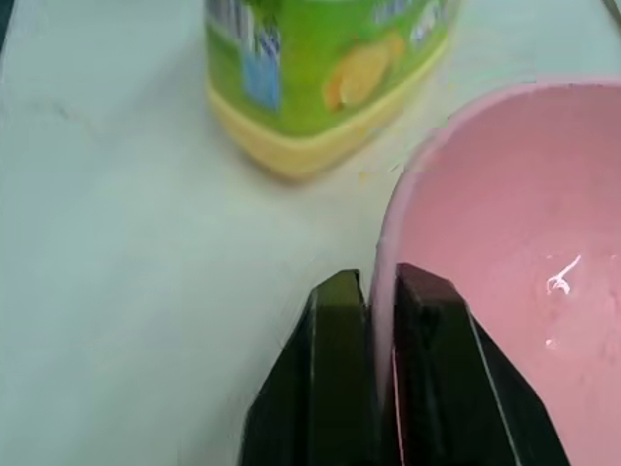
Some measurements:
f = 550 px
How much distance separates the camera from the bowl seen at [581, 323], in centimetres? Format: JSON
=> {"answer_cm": 14.2}
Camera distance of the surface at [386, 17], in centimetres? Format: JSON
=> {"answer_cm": 16.2}
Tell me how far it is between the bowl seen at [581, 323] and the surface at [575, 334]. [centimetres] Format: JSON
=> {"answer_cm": 0.3}
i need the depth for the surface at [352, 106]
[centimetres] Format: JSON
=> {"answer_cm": 19.1}
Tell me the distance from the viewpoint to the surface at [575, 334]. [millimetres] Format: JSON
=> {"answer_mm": 141}
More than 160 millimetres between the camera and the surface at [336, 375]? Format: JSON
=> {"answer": false}
